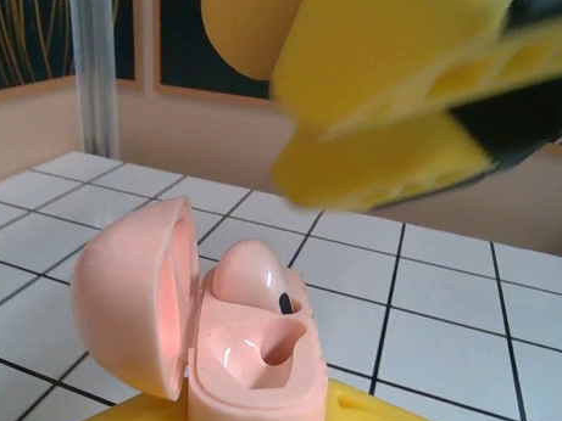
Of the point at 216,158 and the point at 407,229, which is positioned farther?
the point at 216,158

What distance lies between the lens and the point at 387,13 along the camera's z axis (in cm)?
7.9

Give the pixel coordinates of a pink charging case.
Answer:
(259, 389)

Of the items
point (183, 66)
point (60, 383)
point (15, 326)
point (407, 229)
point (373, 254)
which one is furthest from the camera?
point (183, 66)

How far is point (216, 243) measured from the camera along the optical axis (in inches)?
20.02

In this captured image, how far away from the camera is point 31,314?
0.37 meters

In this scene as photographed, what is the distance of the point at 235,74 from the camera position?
26.68 inches

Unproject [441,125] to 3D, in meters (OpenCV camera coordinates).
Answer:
(0.047, -0.025, 0.147)

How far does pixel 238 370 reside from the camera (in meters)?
0.07

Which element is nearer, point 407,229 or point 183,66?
point 407,229

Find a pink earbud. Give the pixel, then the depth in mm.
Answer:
[259, 274], 84 mm

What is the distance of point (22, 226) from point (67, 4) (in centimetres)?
35.0

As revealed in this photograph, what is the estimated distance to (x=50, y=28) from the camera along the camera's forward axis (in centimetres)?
63.7

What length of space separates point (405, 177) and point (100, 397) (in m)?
0.26

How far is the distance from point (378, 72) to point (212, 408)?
0.06 metres

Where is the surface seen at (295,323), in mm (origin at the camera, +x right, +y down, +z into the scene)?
(2, 19, 80)

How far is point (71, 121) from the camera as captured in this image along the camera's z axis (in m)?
0.71

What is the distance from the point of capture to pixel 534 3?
0.232 feet

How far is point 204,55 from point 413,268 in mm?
408
